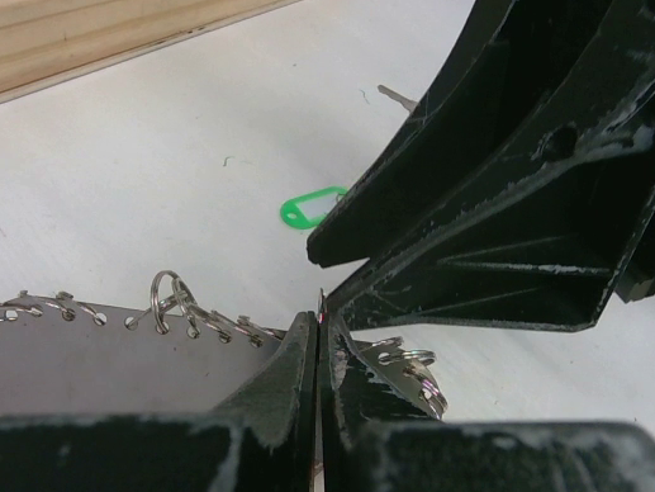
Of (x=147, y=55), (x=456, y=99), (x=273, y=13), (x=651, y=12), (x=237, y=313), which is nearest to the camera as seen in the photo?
(x=651, y=12)

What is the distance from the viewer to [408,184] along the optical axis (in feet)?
0.511

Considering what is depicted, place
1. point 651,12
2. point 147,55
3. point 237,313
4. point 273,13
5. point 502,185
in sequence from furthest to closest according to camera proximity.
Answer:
point 273,13 > point 147,55 > point 237,313 > point 502,185 > point 651,12

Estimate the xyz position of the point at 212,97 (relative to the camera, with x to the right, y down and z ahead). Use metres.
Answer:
(-0.076, -0.098, 0.329)

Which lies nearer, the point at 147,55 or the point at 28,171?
the point at 28,171

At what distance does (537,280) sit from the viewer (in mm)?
149

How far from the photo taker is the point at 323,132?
33.7cm

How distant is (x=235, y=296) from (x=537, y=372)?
0.163 metres

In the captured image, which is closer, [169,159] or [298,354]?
[298,354]

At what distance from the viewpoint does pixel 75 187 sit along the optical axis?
25.5 centimetres

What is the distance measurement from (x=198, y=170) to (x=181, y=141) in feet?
0.083

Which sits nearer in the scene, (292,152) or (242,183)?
(242,183)

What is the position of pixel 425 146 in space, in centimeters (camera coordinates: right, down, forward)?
(2.9, -3.0, 14.8)

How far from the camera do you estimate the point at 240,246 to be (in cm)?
25.9

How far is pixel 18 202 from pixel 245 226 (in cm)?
11.1

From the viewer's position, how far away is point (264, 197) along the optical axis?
285mm

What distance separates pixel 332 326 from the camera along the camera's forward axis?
129 mm

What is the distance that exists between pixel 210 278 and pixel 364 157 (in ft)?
0.465

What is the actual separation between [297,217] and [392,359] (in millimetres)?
136

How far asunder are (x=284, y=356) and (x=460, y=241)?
0.194 feet

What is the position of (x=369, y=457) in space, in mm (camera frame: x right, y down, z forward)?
(3, 14, 33)

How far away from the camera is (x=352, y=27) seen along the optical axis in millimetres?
440

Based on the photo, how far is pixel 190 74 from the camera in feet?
1.111
